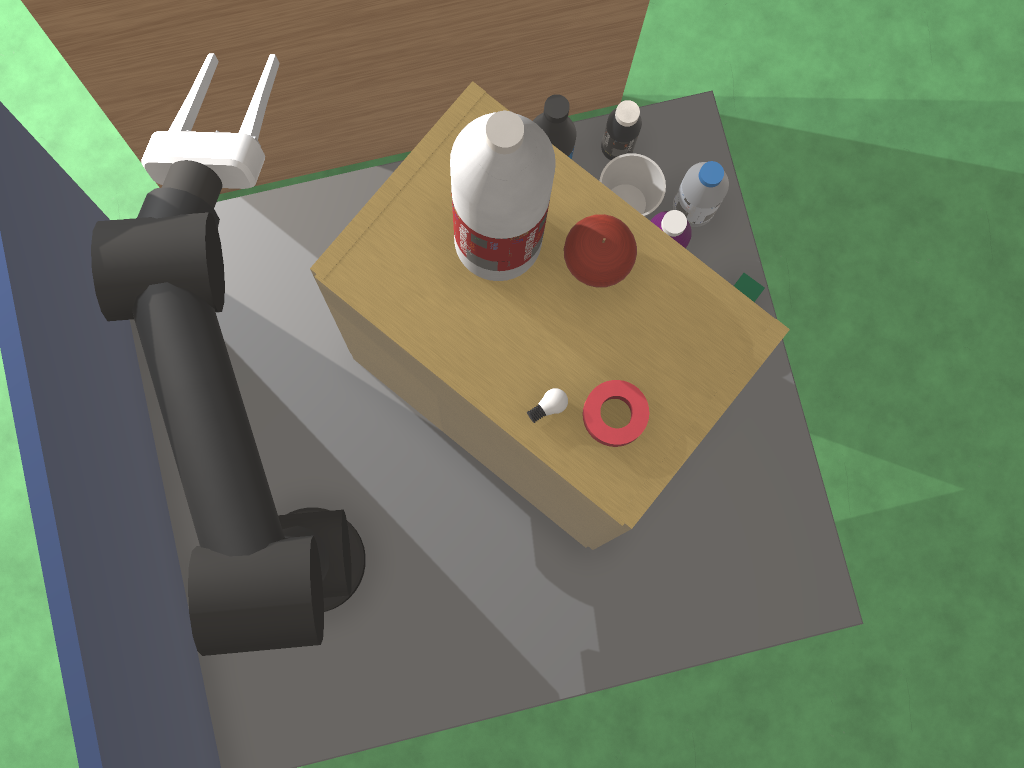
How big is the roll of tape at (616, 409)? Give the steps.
Physical span ~ 6.4 cm
Endpoints: (616, 380), (616, 446)
Span in the image = 446 - 380 = 66 px
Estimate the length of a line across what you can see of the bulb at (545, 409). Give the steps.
Physical span ~ 4.2 cm
Endpoints: (533, 422), (564, 392)
Span in the image = sqrt((564 - 533)**2 + (422 - 392)**2) = 43 px
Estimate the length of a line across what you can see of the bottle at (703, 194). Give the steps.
Physical span ~ 5.5 cm
Endpoints: (682, 182), (719, 203)
Span in the image = sqrt((719 - 682)**2 + (203 - 182)**2) = 43 px
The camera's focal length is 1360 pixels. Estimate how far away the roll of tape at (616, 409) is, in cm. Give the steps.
Distance = focal length * physical span / span in the image = 1360 * 6.4 / 66 = 131.9 cm
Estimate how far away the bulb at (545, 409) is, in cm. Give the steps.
Distance = focal length * physical span / span in the image = 1360 * 4.2 / 43 = 132.8 cm
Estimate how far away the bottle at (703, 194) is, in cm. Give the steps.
Distance = focal length * physical span / span in the image = 1360 * 5.5 / 43 = 174.0 cm
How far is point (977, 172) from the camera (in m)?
2.58
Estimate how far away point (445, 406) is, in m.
1.50
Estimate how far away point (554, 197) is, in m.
1.37
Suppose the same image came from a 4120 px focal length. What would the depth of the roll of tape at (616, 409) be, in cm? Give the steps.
Distance = focal length * physical span / span in the image = 4120 * 6.4 / 66 = 399.5 cm
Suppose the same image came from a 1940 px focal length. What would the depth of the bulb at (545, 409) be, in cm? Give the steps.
Distance = focal length * physical span / span in the image = 1940 * 4.2 / 43 = 189.5 cm
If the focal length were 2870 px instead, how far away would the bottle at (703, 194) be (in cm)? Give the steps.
Distance = focal length * physical span / span in the image = 2870 * 5.5 / 43 = 367.1 cm
